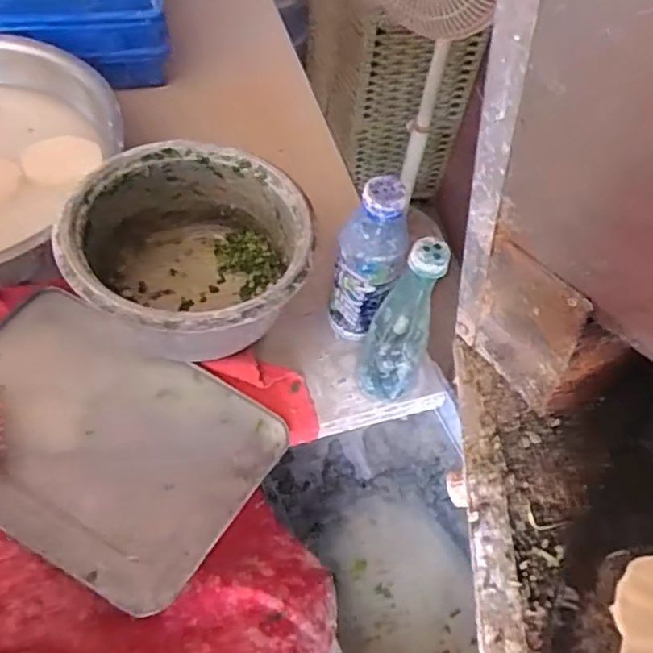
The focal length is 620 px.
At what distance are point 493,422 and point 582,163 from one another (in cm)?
28.6

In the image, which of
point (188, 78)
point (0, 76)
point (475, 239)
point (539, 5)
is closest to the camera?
point (539, 5)

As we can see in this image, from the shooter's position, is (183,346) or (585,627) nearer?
(585,627)

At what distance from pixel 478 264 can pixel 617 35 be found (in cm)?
23.4

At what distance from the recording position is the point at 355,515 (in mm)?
887

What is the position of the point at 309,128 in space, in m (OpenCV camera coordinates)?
(-0.030, -0.359, 1.114)

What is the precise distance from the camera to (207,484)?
0.61 metres

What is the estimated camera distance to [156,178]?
719mm

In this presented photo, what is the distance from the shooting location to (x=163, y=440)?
0.64 m

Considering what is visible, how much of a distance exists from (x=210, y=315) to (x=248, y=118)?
658 millimetres

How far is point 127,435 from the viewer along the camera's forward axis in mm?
646

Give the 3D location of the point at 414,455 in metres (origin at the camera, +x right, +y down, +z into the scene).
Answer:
(0.134, 0.195, 0.934)

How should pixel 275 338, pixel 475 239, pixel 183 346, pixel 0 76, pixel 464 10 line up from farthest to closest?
pixel 464 10
pixel 0 76
pixel 275 338
pixel 183 346
pixel 475 239

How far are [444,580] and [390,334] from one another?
1.467 feet

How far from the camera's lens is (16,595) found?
51.6 cm

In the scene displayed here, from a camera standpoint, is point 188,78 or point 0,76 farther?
point 188,78

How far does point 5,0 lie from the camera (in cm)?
98.0

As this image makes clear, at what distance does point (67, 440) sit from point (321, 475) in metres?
0.39

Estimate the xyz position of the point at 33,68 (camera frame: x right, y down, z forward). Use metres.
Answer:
(-0.386, -0.339, 0.810)

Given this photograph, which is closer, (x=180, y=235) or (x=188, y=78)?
(x=180, y=235)

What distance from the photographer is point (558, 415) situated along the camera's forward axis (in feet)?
1.85

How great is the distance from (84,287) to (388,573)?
55.9cm

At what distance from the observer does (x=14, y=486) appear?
1.956 ft
